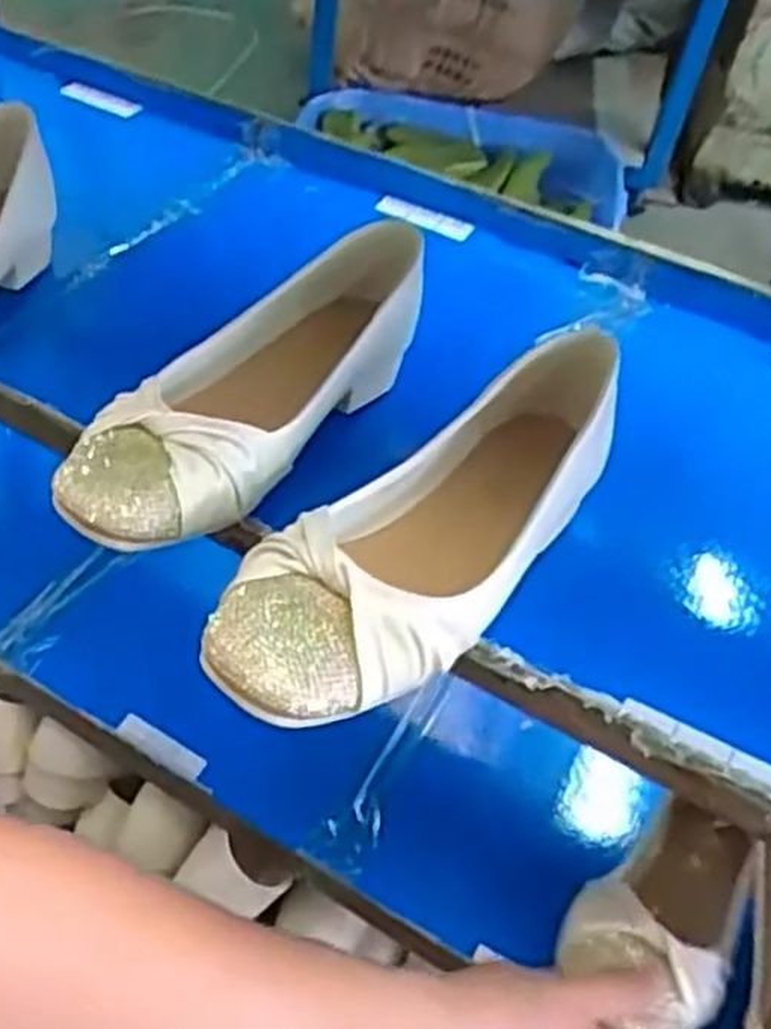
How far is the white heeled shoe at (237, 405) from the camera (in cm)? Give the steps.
Edges: (56, 512), (423, 254)
Real size parallel to the image plane ≈ 22.2 cm
Apparent size = √((423 - 56)² + (512 - 254)²) = 449 px
Focal length ≈ 1000 px
Depth = focal length × real size / apparent size = 1000 × 22.2 / 449 = 49.4 cm
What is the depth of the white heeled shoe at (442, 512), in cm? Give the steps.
Edges: (203, 671), (620, 373)
Real size parallel to the image plane ≈ 22.1 cm
Apparent size = √((620 - 203)² + (671 - 373)²) = 513 px
Depth = focal length × real size / apparent size = 1000 × 22.1 / 513 = 43.1 cm
